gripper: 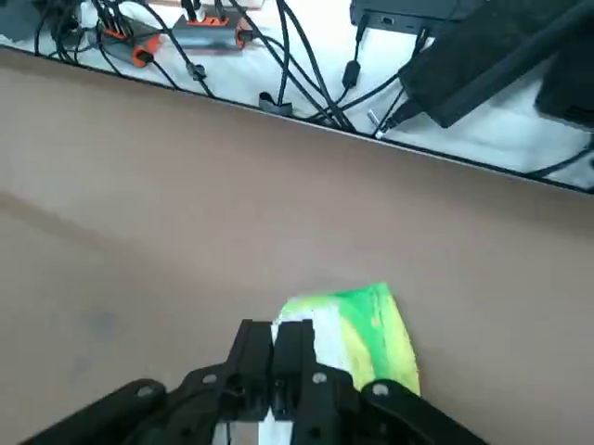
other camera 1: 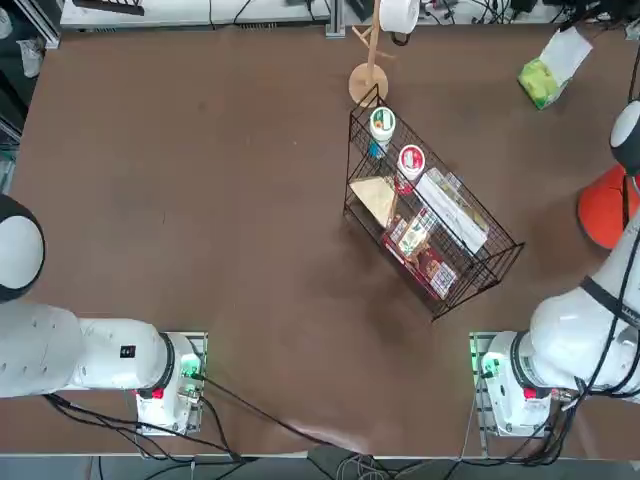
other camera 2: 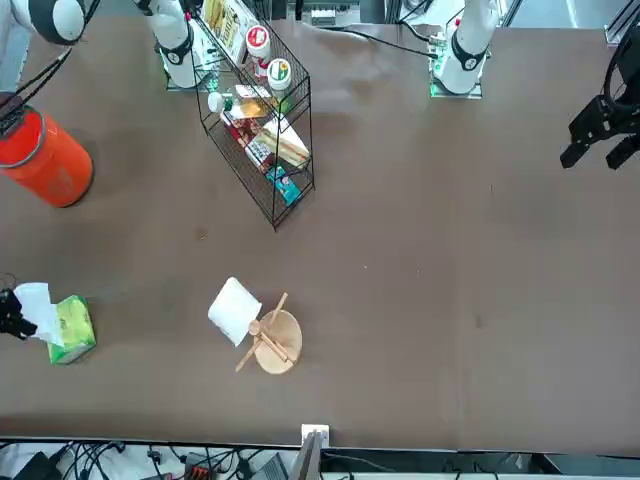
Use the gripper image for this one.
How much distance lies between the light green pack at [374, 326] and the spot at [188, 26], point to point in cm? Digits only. 45.0
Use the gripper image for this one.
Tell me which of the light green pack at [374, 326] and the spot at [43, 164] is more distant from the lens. spot at [43, 164]
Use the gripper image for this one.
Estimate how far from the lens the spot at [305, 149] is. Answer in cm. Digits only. 41.6
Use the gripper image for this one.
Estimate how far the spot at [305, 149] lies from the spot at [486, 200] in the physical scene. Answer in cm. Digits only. 20.0
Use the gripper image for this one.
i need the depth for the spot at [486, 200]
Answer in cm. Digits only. 35.8
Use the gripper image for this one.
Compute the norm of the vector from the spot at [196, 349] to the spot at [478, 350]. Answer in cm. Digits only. 28.0
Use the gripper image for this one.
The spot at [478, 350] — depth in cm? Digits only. 32.6
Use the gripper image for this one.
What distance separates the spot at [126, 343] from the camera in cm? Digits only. 40.0
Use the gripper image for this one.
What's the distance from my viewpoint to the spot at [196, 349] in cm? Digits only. 38.1
